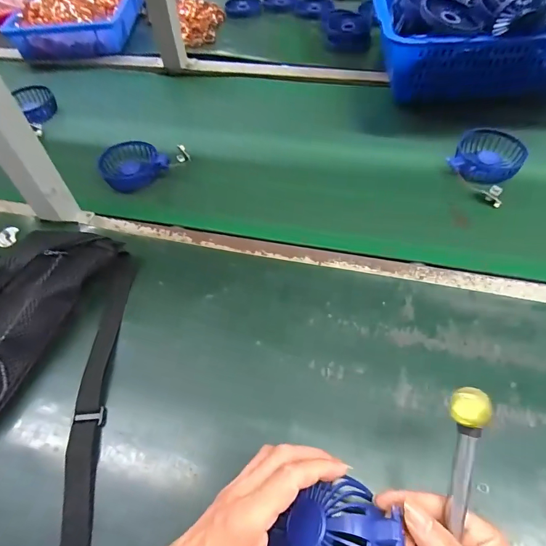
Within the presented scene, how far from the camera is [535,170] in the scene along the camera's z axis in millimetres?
728

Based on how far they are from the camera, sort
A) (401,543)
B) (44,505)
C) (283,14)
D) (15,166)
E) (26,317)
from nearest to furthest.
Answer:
(401,543) < (44,505) < (26,317) < (15,166) < (283,14)

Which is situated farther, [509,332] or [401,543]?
[509,332]

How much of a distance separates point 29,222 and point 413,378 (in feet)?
1.752

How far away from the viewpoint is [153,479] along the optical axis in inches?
13.20

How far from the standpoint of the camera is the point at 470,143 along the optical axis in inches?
21.84

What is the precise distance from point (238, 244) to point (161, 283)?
4.35 inches

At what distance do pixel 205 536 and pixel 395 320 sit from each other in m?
0.286

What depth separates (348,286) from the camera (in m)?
0.450

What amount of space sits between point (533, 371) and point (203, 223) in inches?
21.51

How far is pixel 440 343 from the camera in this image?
403 millimetres

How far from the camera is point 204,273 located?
0.462 metres

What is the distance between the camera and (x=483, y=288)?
17.65 inches

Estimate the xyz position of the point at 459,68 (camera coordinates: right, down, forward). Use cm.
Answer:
(27.4, -29.9, 59.5)

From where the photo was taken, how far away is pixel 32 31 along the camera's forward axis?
772 millimetres

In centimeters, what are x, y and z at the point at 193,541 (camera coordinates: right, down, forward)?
(-5.1, 17.5, 23.2)

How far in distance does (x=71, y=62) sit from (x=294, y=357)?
0.804 m

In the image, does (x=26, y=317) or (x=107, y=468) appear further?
(x=26, y=317)

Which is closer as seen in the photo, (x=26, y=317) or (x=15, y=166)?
(x=26, y=317)

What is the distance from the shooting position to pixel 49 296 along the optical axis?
16.01 inches

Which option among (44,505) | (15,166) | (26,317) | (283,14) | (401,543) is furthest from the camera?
(283,14)

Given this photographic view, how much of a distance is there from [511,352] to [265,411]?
0.854 ft

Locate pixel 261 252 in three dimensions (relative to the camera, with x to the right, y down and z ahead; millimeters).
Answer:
(-15, -24, 486)
